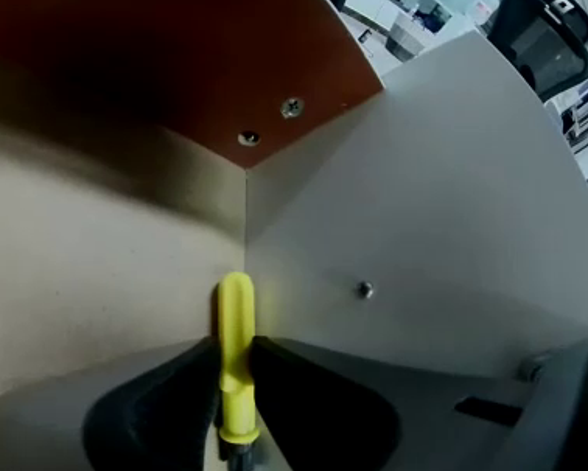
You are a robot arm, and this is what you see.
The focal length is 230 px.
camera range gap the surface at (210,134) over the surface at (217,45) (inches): 1.7
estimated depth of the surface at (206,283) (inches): 4.3
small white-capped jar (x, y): no small white-capped jar in this image
